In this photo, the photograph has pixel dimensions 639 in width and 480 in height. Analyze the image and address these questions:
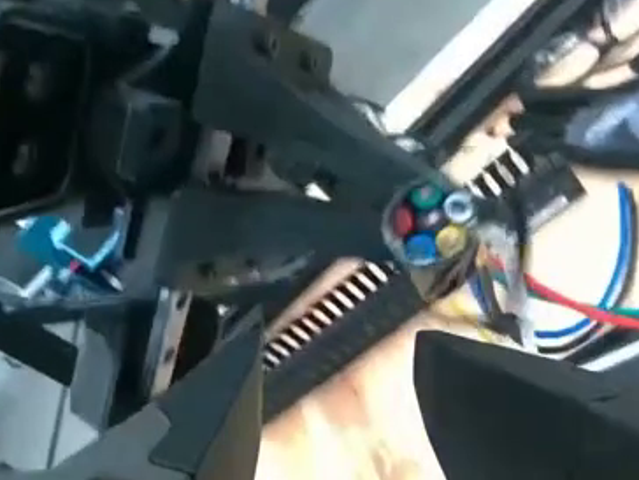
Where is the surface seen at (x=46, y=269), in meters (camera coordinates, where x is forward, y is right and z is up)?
(2.651, -1.320, -0.144)

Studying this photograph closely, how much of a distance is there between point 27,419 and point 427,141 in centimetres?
367.1

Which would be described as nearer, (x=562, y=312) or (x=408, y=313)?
(x=562, y=312)

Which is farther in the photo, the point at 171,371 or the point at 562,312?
the point at 562,312

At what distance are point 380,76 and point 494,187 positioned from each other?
2650 mm

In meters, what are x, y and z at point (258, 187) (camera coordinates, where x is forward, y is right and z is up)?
(0.174, -0.019, 0.016)

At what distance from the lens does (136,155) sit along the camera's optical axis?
0.474ft

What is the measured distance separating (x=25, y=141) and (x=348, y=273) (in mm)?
492

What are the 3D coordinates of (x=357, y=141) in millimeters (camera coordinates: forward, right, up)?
(140, 9, 24)

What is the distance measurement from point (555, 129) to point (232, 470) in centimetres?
49.7

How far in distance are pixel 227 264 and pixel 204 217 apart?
17 millimetres

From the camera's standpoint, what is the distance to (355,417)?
1.574 ft

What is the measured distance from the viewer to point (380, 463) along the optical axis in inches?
17.08

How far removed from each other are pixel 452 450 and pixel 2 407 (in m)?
4.63

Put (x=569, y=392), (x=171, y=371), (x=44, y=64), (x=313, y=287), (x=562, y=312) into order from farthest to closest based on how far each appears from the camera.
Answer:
(x=313, y=287)
(x=562, y=312)
(x=171, y=371)
(x=44, y=64)
(x=569, y=392)

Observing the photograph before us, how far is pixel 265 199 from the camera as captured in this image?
0.15 meters

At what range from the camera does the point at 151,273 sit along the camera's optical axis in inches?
5.89

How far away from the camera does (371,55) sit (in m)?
3.27

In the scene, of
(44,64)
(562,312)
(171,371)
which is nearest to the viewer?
(44,64)

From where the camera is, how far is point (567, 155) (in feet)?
1.60

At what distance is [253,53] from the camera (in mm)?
142

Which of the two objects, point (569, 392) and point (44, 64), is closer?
point (569, 392)

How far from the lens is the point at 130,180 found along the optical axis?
0.15m
